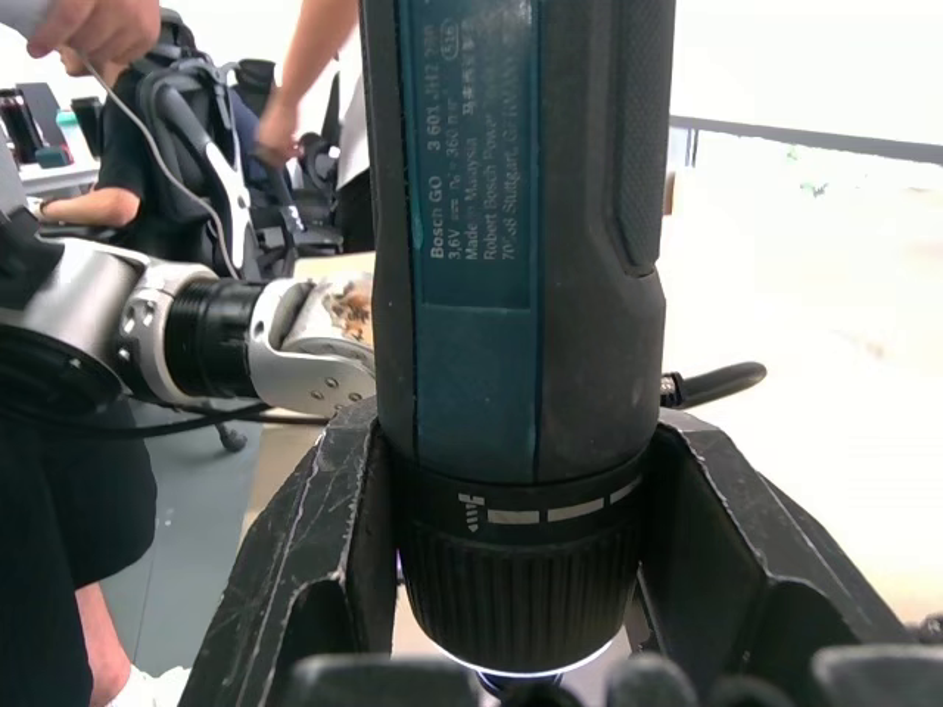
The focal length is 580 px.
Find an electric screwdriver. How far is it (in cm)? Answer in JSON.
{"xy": [519, 111], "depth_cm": 5.8}
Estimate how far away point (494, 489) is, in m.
0.069
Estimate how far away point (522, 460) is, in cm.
6.7
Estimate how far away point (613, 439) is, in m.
0.069
